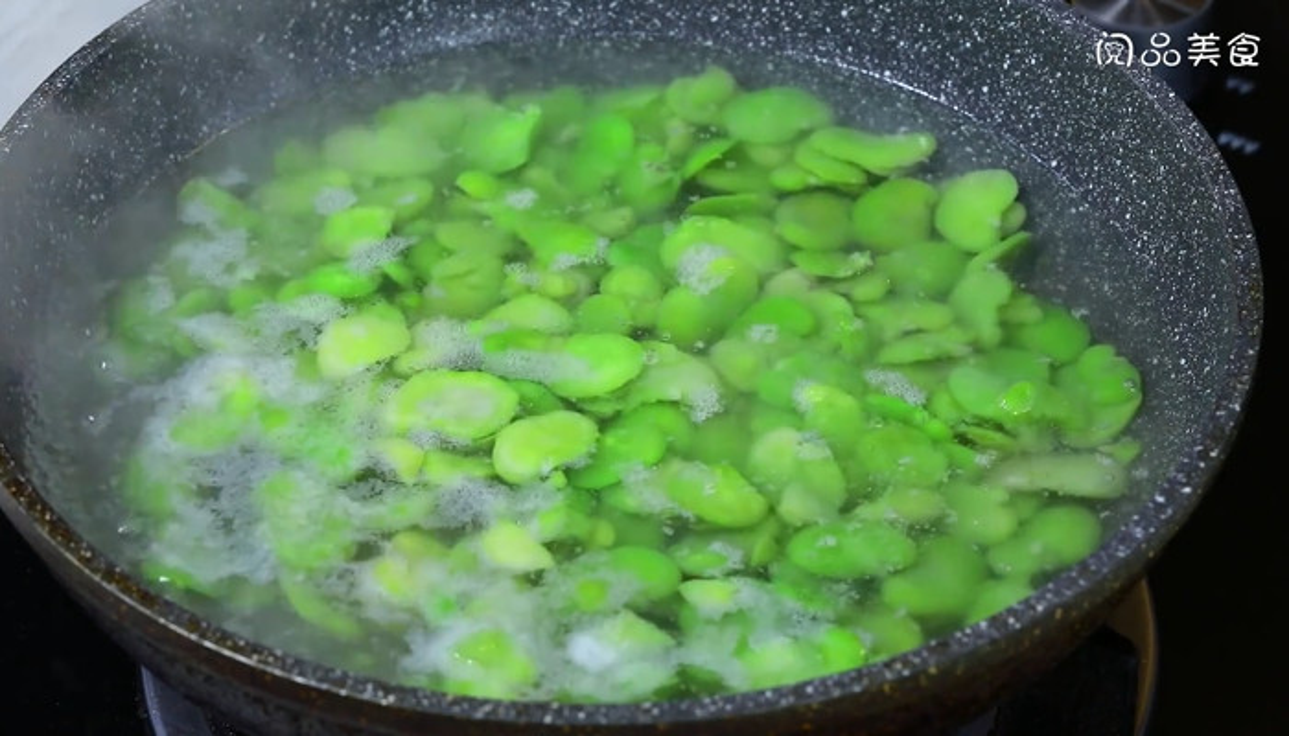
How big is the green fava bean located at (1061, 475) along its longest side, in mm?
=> 27
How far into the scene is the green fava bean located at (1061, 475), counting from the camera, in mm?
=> 444
